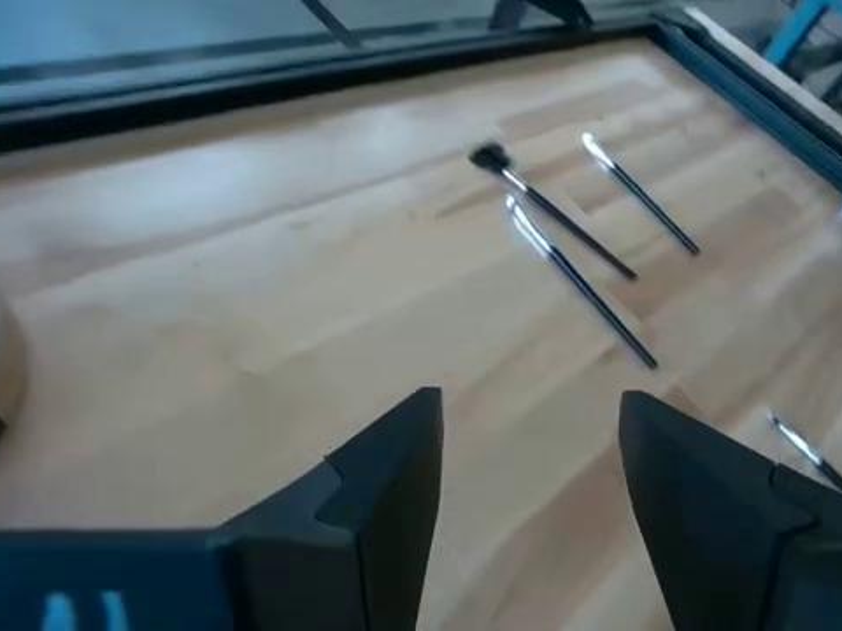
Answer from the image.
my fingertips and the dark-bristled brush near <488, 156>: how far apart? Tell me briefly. From the fingertips, the distance to the dark-bristled brush near <488, 156> comes to 35.4 centimetres.
